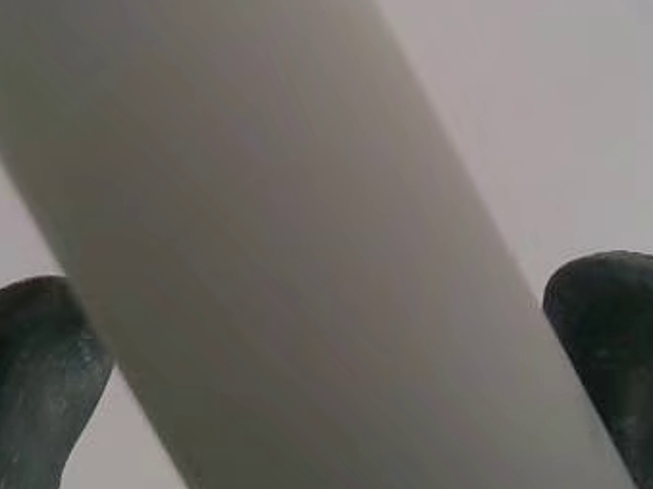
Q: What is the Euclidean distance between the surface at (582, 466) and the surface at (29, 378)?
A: 5.1 cm.
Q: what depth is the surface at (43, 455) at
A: 7.5 cm.
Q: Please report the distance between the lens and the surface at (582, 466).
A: 6.9 cm.
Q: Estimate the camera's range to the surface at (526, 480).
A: 6.4 cm.
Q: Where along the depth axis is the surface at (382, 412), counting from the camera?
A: 6.0 cm.
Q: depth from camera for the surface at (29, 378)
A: 7.4 cm.
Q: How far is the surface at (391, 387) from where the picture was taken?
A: 6.0 cm.
